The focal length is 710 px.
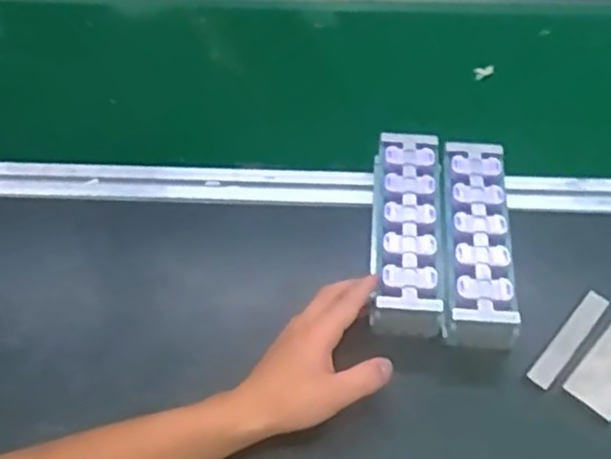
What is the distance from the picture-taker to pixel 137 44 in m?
0.990

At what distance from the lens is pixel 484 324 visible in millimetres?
558

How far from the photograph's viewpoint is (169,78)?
104.0 centimetres

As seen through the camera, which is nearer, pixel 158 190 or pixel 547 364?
pixel 547 364

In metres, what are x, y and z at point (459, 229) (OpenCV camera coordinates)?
(0.131, 0.000, 0.601)

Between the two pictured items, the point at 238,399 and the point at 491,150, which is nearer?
the point at 238,399

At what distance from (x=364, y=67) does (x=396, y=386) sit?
57.3 cm

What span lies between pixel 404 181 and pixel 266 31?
42.6 centimetres

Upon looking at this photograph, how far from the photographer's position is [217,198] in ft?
2.266

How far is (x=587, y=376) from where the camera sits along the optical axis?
1.810 ft

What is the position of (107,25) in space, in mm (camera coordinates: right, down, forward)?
(-258, -265, 956)

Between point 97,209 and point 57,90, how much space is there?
43.1 centimetres

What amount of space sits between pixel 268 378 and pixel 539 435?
0.791 feet

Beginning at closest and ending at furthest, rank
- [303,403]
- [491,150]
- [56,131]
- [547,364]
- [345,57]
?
[303,403] → [547,364] → [491,150] → [345,57] → [56,131]

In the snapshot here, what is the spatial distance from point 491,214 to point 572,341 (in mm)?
126

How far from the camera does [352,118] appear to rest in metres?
1.077

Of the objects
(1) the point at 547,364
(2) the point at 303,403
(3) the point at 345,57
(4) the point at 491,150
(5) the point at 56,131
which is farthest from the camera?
(5) the point at 56,131

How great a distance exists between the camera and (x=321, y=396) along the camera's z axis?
0.499 m

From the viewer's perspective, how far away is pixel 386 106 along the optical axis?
1040mm

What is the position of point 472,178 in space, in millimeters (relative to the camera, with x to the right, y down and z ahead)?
(149, -45, 633)

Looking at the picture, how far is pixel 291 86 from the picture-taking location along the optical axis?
3.436ft

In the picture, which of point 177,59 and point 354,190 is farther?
point 177,59

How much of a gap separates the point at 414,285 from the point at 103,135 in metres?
0.699
